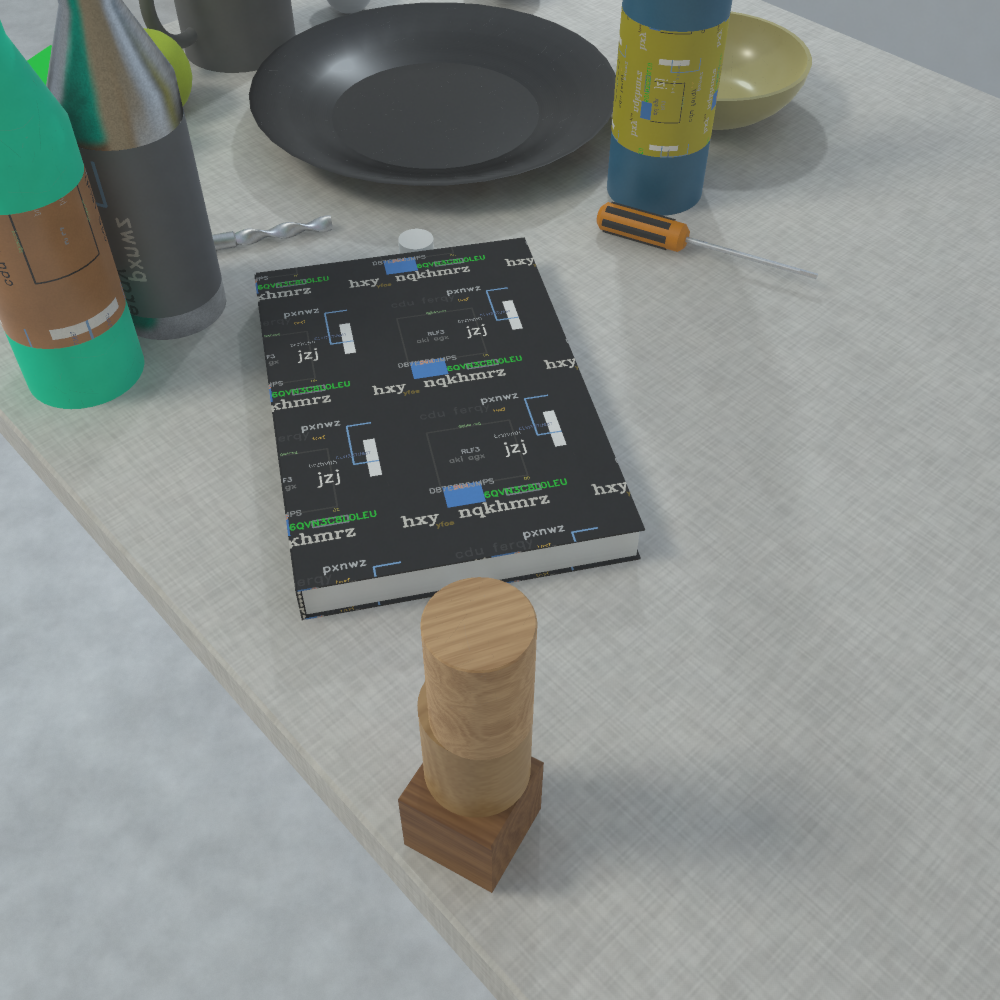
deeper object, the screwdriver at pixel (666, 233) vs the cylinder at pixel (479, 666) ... The screwdriver
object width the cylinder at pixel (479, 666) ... 1.2 inches
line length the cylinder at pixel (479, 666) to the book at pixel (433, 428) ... 9.2 inches
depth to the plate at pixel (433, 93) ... 30.3 inches
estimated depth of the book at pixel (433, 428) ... 20.6 inches
